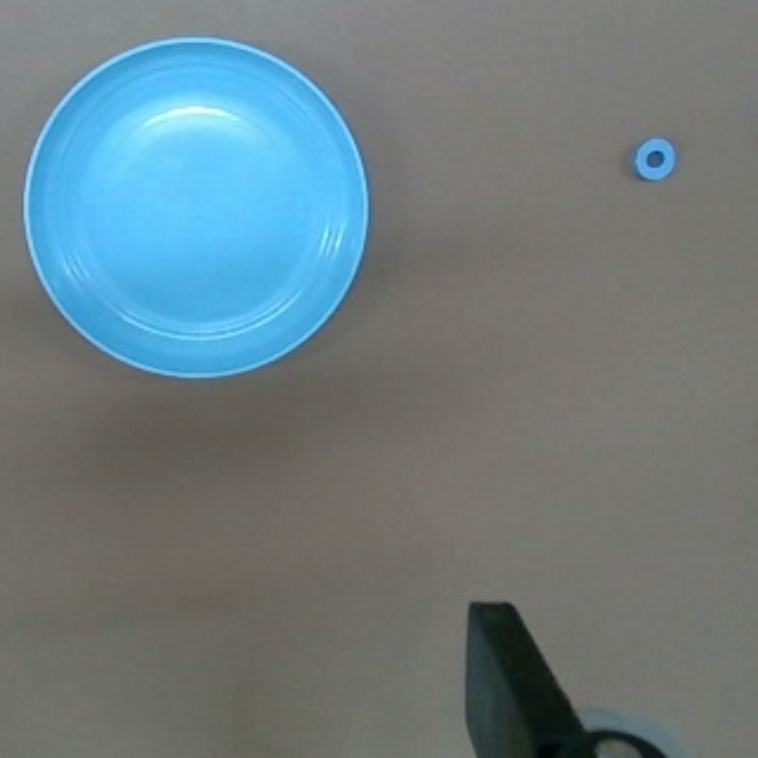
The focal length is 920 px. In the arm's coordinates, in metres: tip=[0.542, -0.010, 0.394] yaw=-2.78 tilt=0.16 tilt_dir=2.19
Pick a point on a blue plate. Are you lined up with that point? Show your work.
Blue plate: pixel (194, 185)
Spot straight below the gripper: (212, 225)
Error right in the picture ≈ -0.010 m
Error up in the picture ≈ 0.024 m
Picture right, in the arm's axes = (cos(yaw), sin(yaw)) = (cos(-2.78), sin(-2.78)) = (-0.935, -0.354)
Picture up, in the arm's axes = (-sin(yaw), cos(yaw)) = (0.354, -0.935)
Move = error right × picture right + error up × picture up = -0.010 × (-0.935, -0.354) + 0.024 × (0.354, -0.935) = (0.018, -0.019) m
Goal = tip + move = (0.542, -0.010) + (0.018, -0.019) = (0.560, -0.029) m
Distance to move = √(0.018² + (-0.019)²) = 0.026 m
Lined up (within 0.02 m)? 0.026 ≥ 0.02, so no
